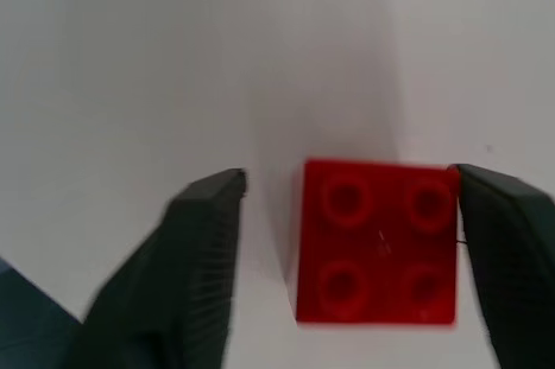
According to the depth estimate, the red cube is 3.6 in from the camera.
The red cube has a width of 1.2 in.
